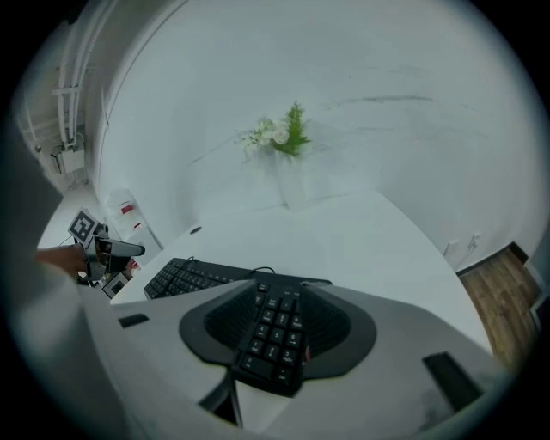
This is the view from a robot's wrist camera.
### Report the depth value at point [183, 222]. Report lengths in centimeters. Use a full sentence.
Point [183, 222] has a depth from the camera of 78.4 centimeters.

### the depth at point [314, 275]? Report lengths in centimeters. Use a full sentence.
Seen from the camera, point [314, 275] lies at a depth of 20.5 centimeters.

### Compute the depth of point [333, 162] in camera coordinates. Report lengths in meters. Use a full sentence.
From the viewpoint of this photo, point [333, 162] is 0.390 meters away.

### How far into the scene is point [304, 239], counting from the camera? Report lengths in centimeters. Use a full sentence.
The range from the camera to point [304, 239] is 29.6 centimeters.

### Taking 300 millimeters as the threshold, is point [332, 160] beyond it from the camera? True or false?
True

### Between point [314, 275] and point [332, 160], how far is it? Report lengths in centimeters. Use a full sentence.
The real-world distance between point [332, 160] and point [314, 275] is approximately 36.3 centimeters.

